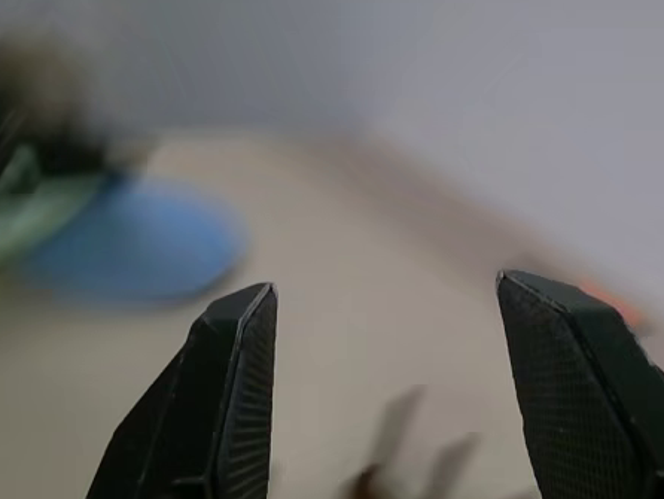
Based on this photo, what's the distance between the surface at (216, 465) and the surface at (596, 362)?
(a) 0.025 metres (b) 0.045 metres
b
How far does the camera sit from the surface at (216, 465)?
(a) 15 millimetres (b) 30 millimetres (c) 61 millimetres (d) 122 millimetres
c
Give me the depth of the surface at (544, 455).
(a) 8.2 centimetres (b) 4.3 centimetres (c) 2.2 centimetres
a
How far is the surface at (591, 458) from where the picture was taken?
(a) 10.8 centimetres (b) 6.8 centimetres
b
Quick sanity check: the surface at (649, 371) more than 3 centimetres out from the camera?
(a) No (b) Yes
b
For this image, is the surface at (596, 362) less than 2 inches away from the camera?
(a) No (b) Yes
a
